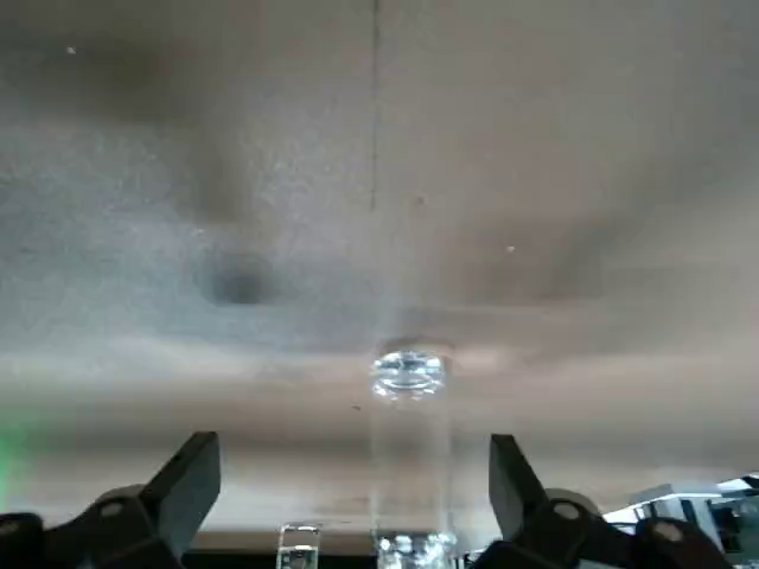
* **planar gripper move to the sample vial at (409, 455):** 19 mm right; 18 mm down
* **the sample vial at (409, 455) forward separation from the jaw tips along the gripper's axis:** 24 mm
